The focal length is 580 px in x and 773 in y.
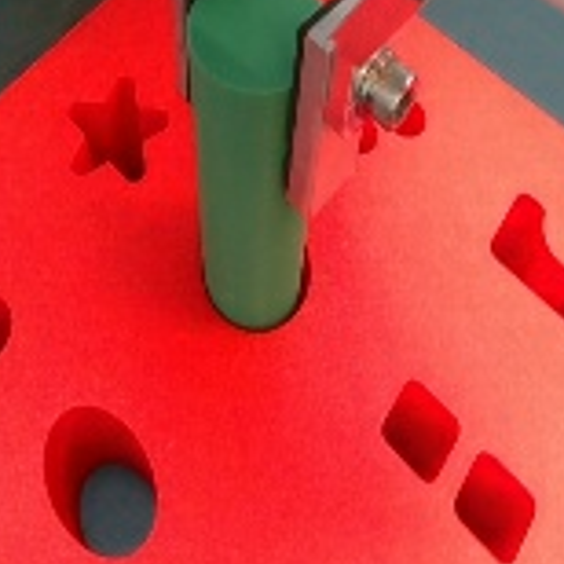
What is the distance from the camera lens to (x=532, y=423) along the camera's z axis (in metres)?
0.180

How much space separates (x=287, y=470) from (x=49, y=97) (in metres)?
0.133

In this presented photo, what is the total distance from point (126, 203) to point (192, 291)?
34 millimetres

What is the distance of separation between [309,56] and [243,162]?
30 mm

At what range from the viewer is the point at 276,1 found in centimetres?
13.2

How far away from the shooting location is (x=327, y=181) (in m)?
0.132

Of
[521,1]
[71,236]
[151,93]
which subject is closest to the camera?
[71,236]

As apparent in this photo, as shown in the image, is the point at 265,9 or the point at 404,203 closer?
the point at 265,9

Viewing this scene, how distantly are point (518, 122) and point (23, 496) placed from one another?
19.5 cm

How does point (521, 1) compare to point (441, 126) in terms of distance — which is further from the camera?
point (521, 1)

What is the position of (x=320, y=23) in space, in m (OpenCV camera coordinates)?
(0.007, -0.037, 0.110)

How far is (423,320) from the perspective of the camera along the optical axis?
0.188 m

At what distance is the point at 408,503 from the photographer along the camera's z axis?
0.550 ft

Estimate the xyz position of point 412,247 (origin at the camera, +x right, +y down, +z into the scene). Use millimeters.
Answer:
(43, -9, 198)

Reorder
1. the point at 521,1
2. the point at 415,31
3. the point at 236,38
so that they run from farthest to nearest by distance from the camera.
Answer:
the point at 521,1, the point at 415,31, the point at 236,38

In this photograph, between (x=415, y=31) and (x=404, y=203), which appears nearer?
(x=404, y=203)

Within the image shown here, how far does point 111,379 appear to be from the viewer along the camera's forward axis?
171 mm

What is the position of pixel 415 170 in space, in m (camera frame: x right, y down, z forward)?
(0.047, -0.030, 0.209)

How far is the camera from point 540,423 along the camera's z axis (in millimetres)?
180

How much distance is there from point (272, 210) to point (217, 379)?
0.159 ft

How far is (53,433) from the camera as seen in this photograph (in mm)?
166

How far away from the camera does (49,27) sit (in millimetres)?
241

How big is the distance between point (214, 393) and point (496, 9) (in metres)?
0.241
